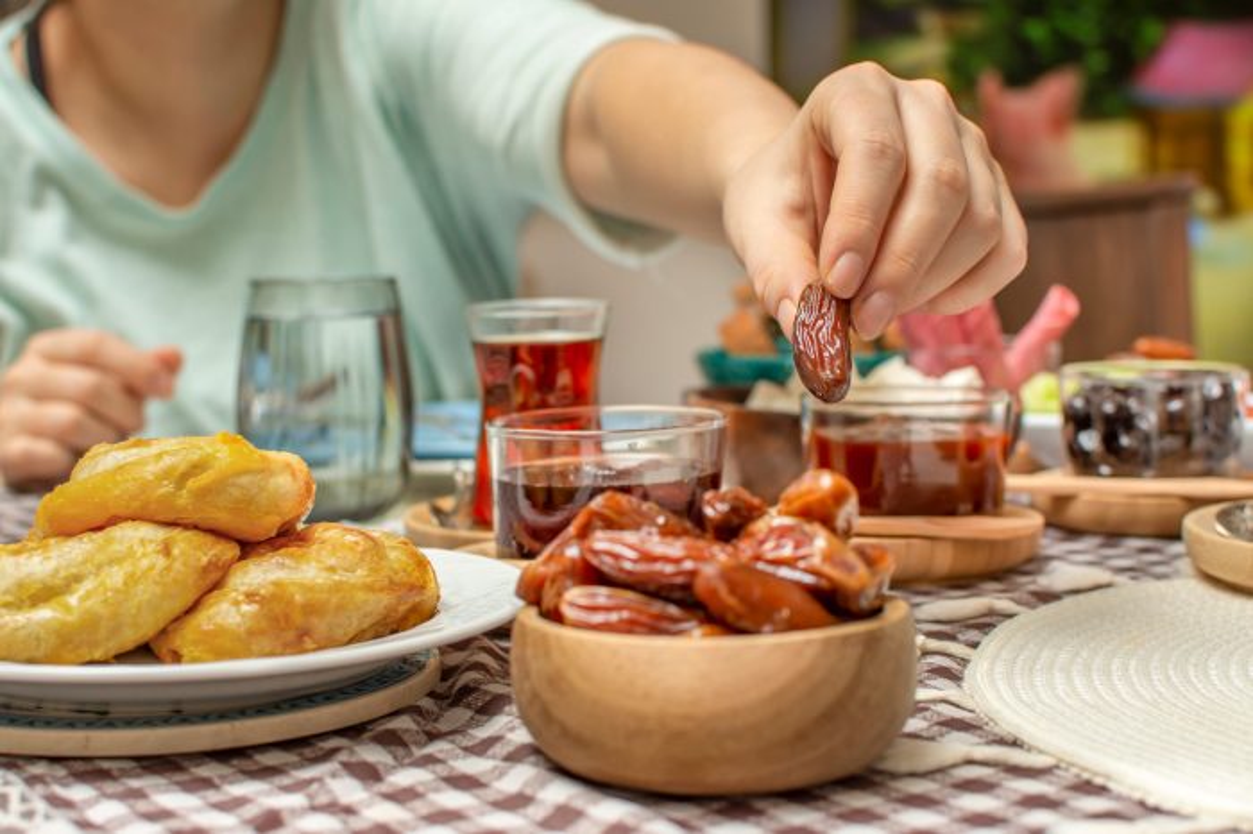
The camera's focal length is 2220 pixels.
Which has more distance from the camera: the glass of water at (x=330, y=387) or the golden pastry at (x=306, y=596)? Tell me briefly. The glass of water, I'd say.
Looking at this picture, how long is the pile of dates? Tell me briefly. Maybe 4.3 in.
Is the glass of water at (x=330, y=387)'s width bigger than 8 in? No
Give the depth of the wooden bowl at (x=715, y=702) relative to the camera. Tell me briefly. About 24.9 in from the camera.
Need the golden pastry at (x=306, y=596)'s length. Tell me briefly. My estimate is 3.7 in.
